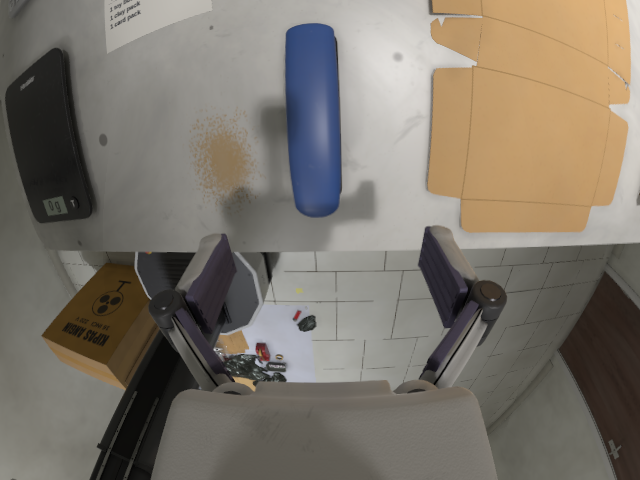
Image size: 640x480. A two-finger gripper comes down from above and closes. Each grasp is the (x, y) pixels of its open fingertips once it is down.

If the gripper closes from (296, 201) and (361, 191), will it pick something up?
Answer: No

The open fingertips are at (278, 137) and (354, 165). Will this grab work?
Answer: Yes

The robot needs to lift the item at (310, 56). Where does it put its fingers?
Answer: [[276, 119], [354, 116]]

